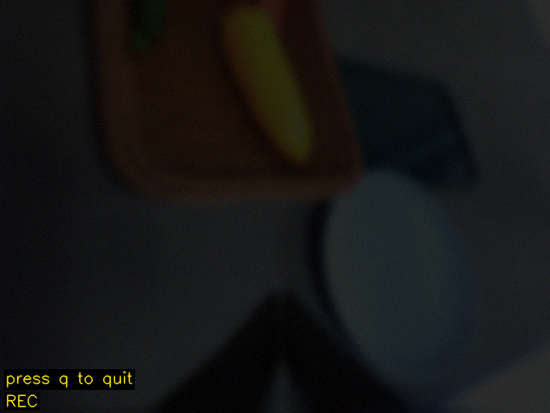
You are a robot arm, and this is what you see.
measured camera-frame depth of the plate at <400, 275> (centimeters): 39.9
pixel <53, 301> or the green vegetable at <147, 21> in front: pixel <53, 301>
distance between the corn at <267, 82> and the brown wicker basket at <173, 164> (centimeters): 10.3
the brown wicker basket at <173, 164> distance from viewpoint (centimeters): 29.5
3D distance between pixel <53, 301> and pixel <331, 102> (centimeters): 26.0
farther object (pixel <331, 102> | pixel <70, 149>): pixel <331, 102>
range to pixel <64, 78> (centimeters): 28.4
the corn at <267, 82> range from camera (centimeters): 32.0
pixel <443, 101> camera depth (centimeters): 56.3
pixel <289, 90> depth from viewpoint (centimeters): 32.4
